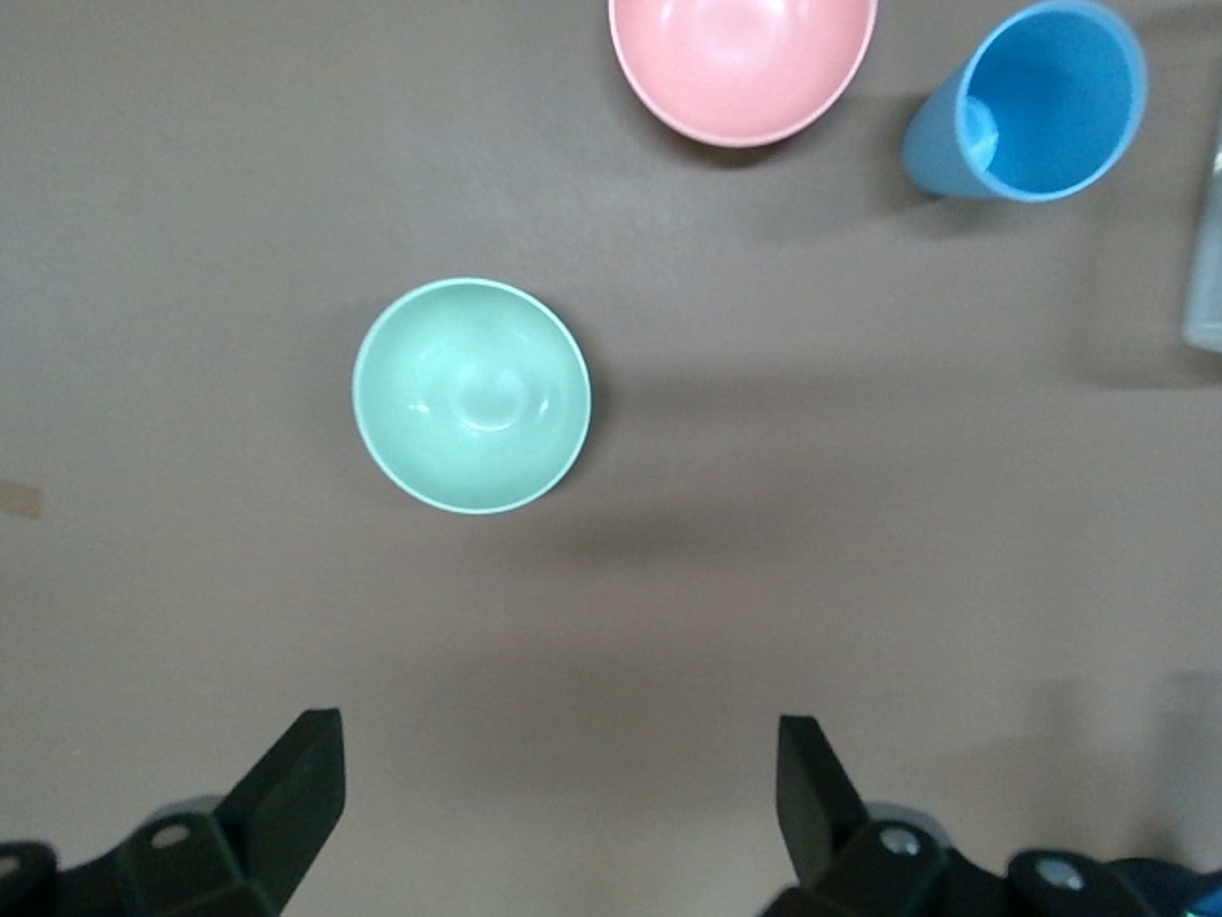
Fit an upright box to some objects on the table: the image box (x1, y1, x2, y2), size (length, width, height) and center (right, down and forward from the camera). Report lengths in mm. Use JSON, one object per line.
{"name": "mint green bowl", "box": [353, 279, 592, 514], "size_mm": [134, 130, 52], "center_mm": [-79, -38, 448]}

